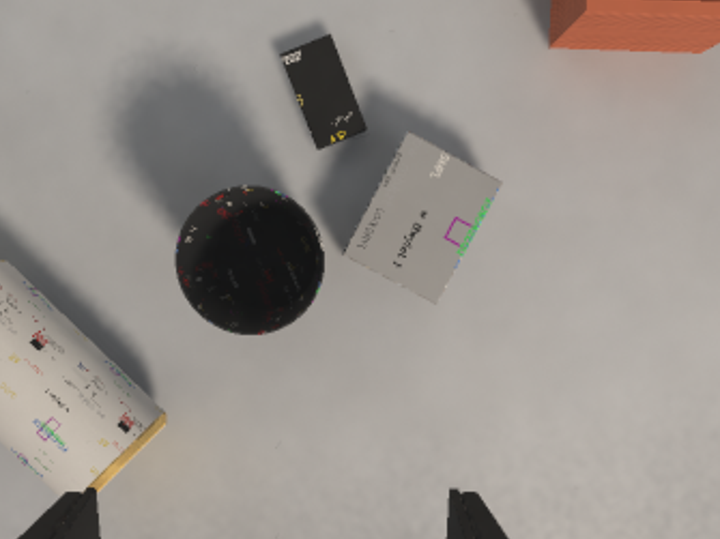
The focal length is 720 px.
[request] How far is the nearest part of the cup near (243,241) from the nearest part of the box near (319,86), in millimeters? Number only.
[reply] 36
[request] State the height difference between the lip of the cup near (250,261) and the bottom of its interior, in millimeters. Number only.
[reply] 69
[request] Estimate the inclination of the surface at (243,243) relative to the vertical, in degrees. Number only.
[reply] 90
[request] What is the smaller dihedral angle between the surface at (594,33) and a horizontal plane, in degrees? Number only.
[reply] 90
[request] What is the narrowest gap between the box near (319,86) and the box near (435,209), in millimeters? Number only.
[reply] 19
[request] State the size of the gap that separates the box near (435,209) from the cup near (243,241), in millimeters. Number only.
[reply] 10
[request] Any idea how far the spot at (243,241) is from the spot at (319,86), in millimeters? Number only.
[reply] 92
